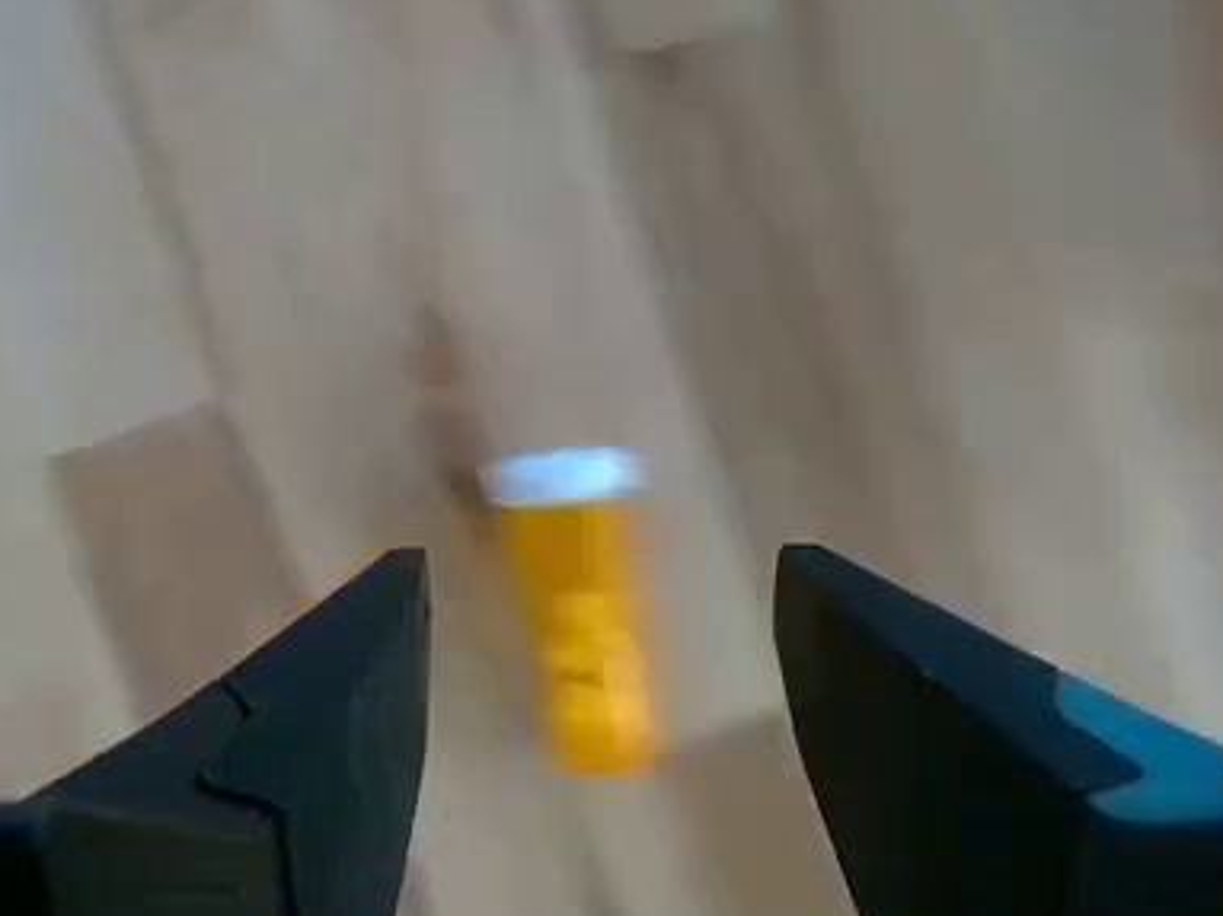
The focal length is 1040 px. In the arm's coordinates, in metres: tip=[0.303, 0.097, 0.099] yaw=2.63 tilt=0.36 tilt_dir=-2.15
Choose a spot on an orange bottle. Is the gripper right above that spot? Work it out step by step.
Orange bottle: at (576, 604)
Going straight down, the gripper lands at: (563, 505)
Offset right in the image ≈ 0.003 m
Offset up in the image ≈ -0.021 m
Image right, in the arm's axes = (cos(yaw), sin(yaw)) = (cos(2.63), sin(2.63)) = (-0.872, 0.490)
Image up, in the arm's axes = (-sin(yaw), cos(yaw)) = (-0.490, -0.872)
Move = offset right * image right + offset up * image up = 0.003 * (-0.872, 0.490) + (-0.021) * (-0.490, -0.872) = (0.008, 0.020) m
Target = tip + move = (0.303, 0.097) + (0.008, 0.020) = (0.311, 0.117) m
Length of the move = sqrt(0.008^2 + 0.020^2) = 0.022 m
Lined up (within 0.02 m)? 0.022 >= 0.02, so no
